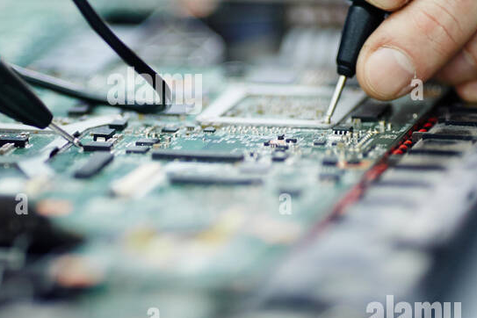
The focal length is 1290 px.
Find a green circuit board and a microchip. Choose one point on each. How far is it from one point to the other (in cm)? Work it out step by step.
Green circuit board: at (140, 157), depth ≈ 32.6 cm
Microchip: at (214, 178), depth ≈ 30.7 cm
Gap across the image ≈ 1.8 cm
Depth gap = 32.6 - 30.7 = 1.9 cm
Straight-line distance = sqrt(gap across the image^2 + depth gap^2) = sqrt(1.8^2 + 1.9^2) = 2.6 cm
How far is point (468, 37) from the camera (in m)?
0.38
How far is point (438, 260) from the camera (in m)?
0.26
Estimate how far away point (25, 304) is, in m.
0.26
